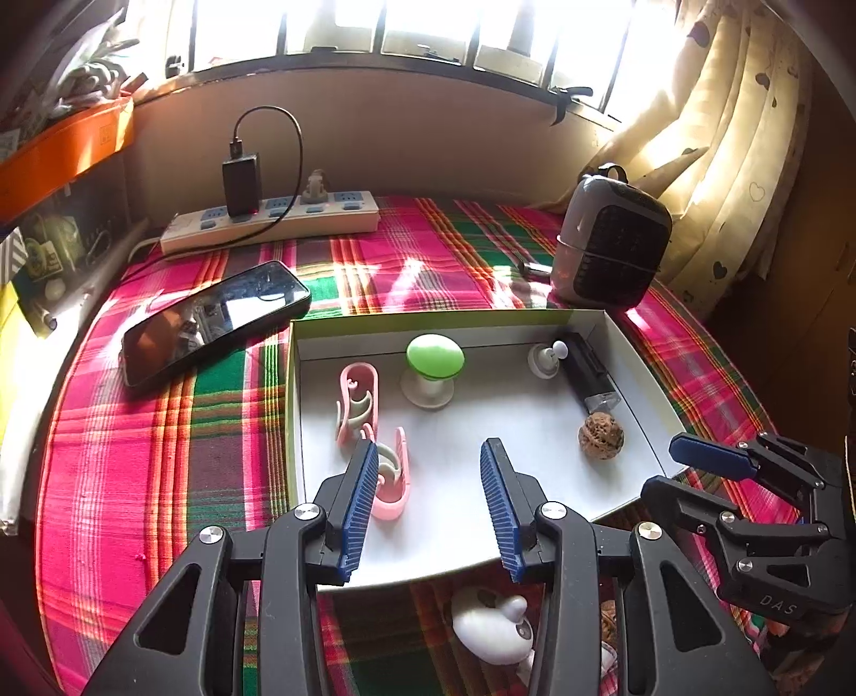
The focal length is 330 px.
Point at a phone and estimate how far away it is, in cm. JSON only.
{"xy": [197, 330], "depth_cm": 19.8}
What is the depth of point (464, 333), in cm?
22.6
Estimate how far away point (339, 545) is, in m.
0.070
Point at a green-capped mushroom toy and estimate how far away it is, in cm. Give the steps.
Location: (435, 358)
Edge pixels: (418, 406), (442, 335)
Apparent size = √((442 − 418)² + (406 − 335)²) = 75 px
Actual size ≈ 4.5 cm
Distance from the camera = focal length × actual size / apparent size = 330 × 4.5 / 75 = 19.8 cm
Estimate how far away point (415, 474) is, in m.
0.170
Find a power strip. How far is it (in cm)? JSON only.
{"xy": [349, 211], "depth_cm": 32.4}
